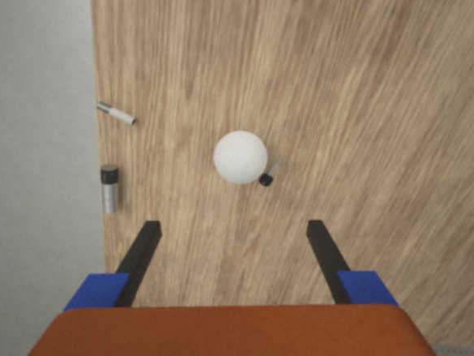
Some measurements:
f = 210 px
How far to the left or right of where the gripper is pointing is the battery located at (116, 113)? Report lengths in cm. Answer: 15 to the left
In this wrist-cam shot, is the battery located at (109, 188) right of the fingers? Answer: No.
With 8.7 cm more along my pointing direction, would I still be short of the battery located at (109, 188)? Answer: Yes.
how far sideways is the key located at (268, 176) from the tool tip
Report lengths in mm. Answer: 49 to the right
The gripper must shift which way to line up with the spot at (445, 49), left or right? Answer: right
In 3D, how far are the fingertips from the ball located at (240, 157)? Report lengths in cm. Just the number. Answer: 9
